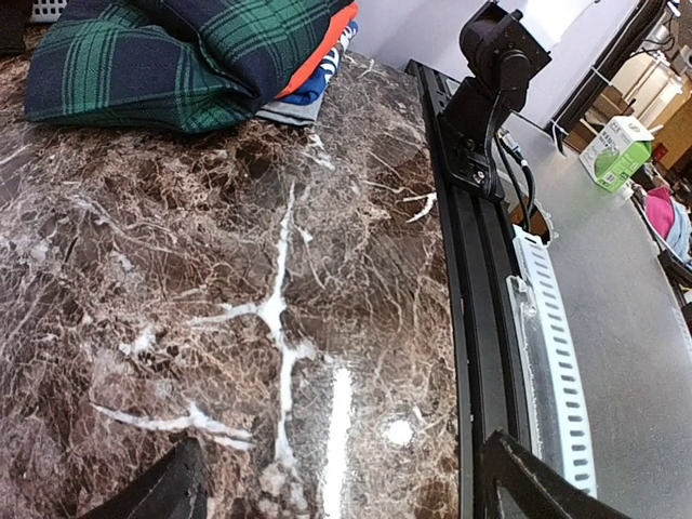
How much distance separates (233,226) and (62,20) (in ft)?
0.718

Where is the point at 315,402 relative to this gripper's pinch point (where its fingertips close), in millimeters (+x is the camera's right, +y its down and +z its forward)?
(-13, 13, 74)

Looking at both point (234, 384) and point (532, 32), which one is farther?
point (532, 32)

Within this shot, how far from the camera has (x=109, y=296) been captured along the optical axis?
15.8 centimetres

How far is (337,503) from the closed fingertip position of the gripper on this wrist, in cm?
7.2

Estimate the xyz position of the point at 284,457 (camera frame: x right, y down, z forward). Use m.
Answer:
(-0.023, 0.086, 0.146)

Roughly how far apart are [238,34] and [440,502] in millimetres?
292

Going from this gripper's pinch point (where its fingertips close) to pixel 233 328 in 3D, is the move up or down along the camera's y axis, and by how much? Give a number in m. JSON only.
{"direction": "up", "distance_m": 0.021}

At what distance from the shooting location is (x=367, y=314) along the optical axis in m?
0.208

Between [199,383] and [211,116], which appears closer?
[199,383]

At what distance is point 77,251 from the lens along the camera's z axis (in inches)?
6.42

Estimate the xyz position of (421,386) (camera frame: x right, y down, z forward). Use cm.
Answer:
(4.6, 6.9, 19.2)

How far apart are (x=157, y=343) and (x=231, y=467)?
0.065 metres

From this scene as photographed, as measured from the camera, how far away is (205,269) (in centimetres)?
18.7

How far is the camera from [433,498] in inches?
6.08

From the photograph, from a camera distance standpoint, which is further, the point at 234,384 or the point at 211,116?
the point at 211,116

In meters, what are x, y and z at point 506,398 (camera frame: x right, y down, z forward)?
(0.108, 0.087, 0.208)

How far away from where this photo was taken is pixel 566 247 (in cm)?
34.4

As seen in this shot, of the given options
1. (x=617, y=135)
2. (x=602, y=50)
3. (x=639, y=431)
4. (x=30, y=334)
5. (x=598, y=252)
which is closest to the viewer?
(x=30, y=334)

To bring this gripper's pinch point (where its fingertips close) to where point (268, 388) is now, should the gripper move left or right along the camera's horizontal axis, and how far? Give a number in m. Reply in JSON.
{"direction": "left", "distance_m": 0.034}

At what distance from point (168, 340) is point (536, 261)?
299 millimetres

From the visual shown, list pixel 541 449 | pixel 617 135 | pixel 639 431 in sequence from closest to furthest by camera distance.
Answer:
1. pixel 541 449
2. pixel 639 431
3. pixel 617 135

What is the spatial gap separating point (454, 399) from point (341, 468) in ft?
0.260

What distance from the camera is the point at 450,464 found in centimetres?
16.9

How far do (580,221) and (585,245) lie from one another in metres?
0.050

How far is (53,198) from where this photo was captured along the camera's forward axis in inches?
6.82

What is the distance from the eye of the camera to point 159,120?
0.203 metres
